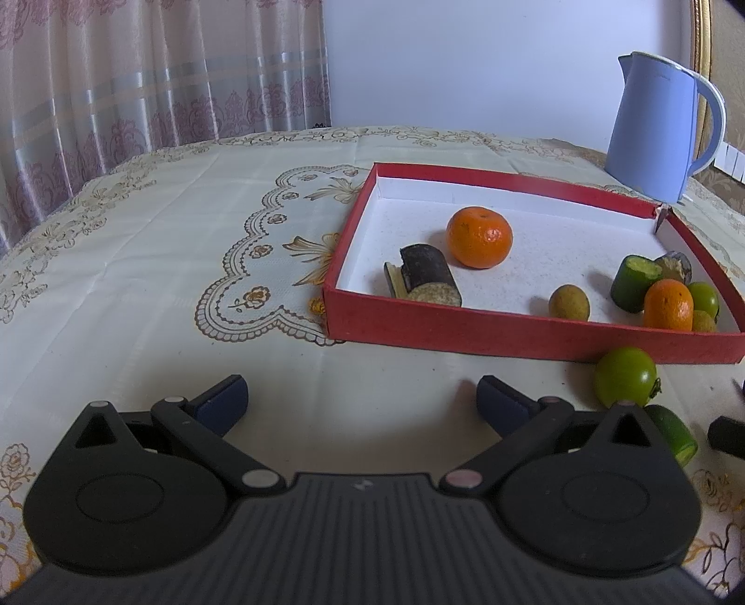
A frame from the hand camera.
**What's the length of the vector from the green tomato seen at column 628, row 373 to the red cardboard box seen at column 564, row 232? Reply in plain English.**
My estimate is 17.6 cm.

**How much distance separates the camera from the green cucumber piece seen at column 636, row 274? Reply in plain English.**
17.3 cm or so.

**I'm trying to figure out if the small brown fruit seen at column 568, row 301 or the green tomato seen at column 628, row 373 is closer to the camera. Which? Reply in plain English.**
The green tomato, I think.

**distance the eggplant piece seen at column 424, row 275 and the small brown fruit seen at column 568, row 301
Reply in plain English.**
8.2 cm

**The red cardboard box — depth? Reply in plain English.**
26.2 cm or so.

